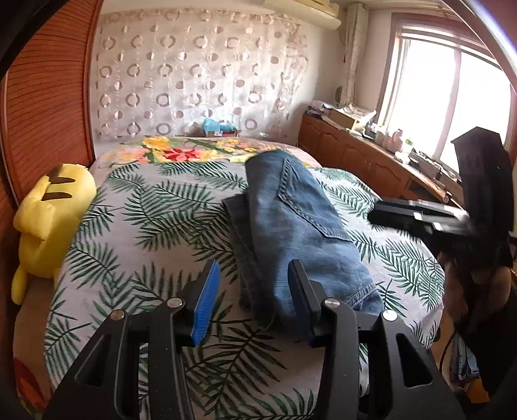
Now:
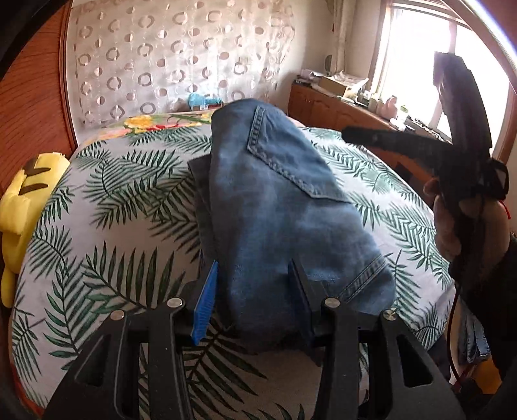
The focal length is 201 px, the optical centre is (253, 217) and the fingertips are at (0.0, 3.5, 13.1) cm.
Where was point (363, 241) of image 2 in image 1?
[360, 270]
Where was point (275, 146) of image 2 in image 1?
[299, 195]
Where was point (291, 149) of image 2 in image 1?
[310, 197]
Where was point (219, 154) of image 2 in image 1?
[258, 199]
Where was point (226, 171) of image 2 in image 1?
[264, 213]
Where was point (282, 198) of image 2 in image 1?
[305, 236]
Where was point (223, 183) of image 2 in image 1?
[262, 223]
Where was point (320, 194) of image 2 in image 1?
[331, 234]
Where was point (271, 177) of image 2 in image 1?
[297, 220]
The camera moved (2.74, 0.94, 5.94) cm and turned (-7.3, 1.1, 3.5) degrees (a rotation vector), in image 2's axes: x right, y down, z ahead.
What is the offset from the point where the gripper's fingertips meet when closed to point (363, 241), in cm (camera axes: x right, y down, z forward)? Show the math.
In image 1: (360, 270)
Lens distortion: too large to triangulate
Depth by eye ≈ 14.4 cm
Right of the camera ≈ 8.9 cm
Down from the camera ≈ 2.0 cm
From the fingertips = (right, down, depth) - fingertips = (8.9, 2.0, 14.4) - (0.0, 3.5, 13.1) = (8.9, -1.5, 1.3) cm
Between the fingers? no
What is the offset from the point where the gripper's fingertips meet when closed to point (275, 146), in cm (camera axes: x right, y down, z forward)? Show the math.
In image 1: (299, 195)
Lens distortion: too large to triangulate
Depth by eye ≈ 19.1 cm
Right of the camera ≈ 2.2 cm
Down from the camera ≈ -7.0 cm
From the fingertips = (right, down, depth) - fingertips = (2.2, -7.0, 19.1) - (0.0, 3.5, 13.1) = (2.2, -10.5, 6.0) cm
Between the fingers? no
